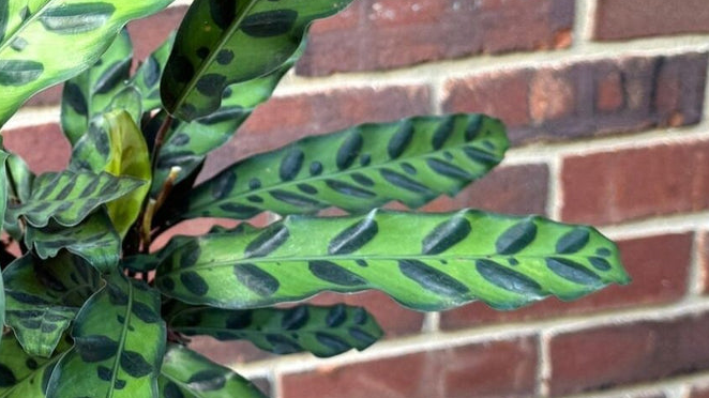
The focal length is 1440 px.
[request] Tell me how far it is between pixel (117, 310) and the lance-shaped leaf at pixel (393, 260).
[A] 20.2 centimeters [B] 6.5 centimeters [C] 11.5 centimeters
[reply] C
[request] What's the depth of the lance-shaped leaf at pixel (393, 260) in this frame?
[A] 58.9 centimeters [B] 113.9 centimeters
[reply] A
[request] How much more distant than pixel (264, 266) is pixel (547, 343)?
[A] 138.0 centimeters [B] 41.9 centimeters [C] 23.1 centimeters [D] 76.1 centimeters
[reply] B
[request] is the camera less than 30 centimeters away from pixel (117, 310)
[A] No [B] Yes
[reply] A
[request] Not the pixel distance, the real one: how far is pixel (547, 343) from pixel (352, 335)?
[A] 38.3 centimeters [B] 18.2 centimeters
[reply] A
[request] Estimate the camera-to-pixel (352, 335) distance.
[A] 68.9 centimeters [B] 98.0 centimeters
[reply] A
